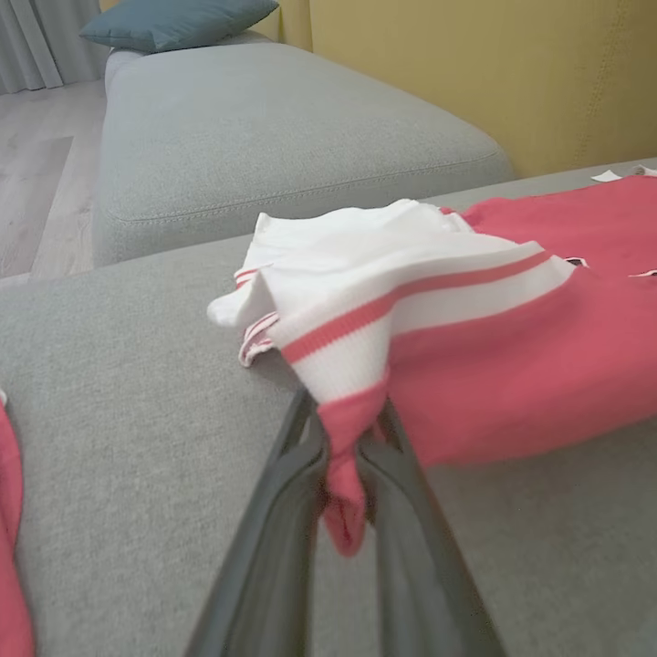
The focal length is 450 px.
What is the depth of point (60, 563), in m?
0.155
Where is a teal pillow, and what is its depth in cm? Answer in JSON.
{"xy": [151, 26], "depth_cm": 124.2}
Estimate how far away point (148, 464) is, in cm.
18.3
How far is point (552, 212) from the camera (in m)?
0.316
